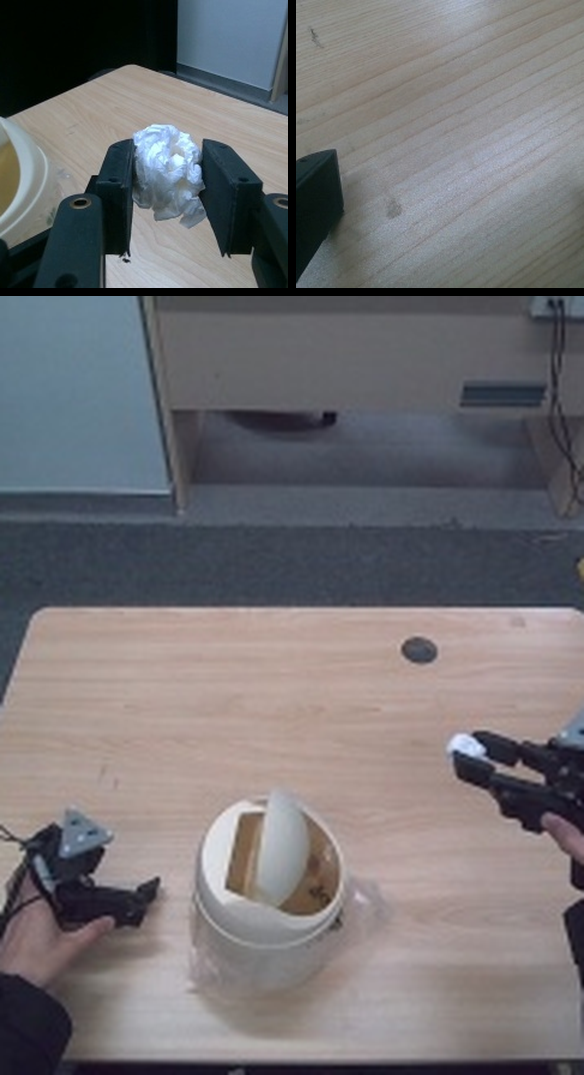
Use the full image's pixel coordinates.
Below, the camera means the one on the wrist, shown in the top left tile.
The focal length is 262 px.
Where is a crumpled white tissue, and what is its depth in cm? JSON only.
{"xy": [168, 167], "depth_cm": 9.3}
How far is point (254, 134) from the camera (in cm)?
44.5
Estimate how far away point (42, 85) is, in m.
1.339
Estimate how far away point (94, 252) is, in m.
0.053
